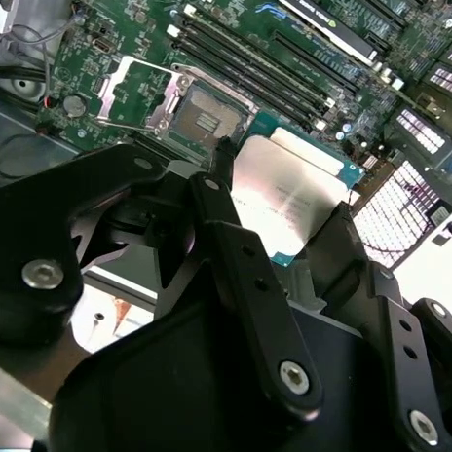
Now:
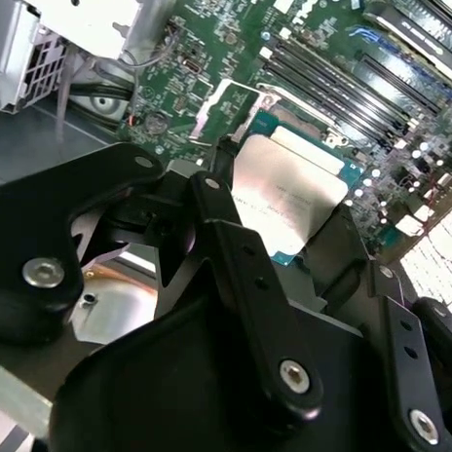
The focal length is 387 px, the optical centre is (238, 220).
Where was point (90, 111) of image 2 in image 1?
[11, 94]
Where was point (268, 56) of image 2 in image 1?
[176, 35]
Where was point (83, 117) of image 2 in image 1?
[5, 100]
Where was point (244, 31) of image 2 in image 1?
[154, 9]
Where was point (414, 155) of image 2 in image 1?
[338, 137]
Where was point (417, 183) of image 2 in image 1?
hidden
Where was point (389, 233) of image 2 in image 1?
hidden
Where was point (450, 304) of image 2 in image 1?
hidden
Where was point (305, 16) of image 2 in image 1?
out of view
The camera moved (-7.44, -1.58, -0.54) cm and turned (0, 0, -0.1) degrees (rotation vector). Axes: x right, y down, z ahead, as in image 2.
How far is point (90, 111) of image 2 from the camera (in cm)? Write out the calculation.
Match in image 1: (11, 94)
Lens distortion: small
Without the rotation = (11, 94) rotated by (0, 0, 0.1) degrees = (11, 94)
Shift in x = 11 - 90 = -79 px
Pixels from centre = 11 - 238 = -227 px
Depth = (focal length * move right - pixels from centre * move ahead) / shift = (387 * (-7.44) - (-227) * (-0.54)) / (-79) = (-2879.28 - 122.58) / (-79) = -3001.86 / (-79) = 38.0 cm
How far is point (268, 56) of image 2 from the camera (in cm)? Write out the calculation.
Match in image 1: (176, 35)
Lens distortion: small
Without the rotation = (176, 35) rotated by (0, 0, 0.1) degrees = (176, 35)
Shift in x = 176 - 268 = -92 px
Pixels from centre = 176 - 238 = -62 px
Depth = (focal length * move right - pixels from centre * move ahead) / shift = (387 * (-7.44) - (-62) * (-0.54)) / (-92) = (-2879.28 - 33.48) / (-92) = -2912.76 / (-92) = 31.7 cm
